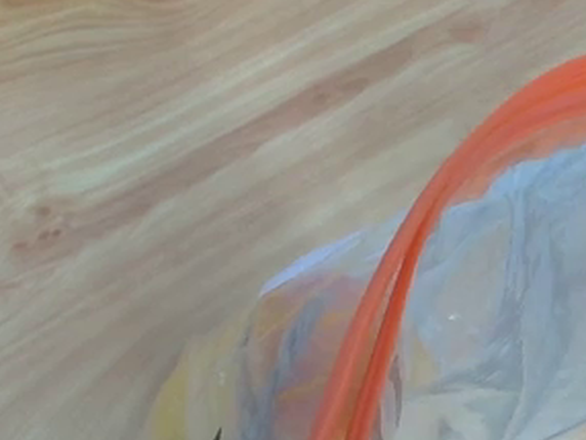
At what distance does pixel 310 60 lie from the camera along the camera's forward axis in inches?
15.73

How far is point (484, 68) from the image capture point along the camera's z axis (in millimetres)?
412

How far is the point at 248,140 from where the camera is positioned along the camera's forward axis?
0.383 metres

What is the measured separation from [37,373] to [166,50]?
16.2 centimetres

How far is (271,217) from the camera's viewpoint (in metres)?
0.374

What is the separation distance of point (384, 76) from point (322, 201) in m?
0.072

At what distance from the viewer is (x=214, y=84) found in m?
0.389

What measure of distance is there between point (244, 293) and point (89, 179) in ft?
0.286

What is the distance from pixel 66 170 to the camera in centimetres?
36.7

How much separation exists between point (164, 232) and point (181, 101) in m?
0.064

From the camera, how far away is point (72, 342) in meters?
0.345

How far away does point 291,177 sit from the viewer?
0.381 meters

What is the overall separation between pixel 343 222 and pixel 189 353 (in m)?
0.094

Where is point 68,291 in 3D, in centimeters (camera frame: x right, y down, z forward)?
(-9.8, 3.2, 35.1)

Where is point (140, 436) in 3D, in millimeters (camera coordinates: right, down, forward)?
(-66, 94, 337)

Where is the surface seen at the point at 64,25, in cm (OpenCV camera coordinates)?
(-10.6, -8.9, 38.7)

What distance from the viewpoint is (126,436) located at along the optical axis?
0.336 meters
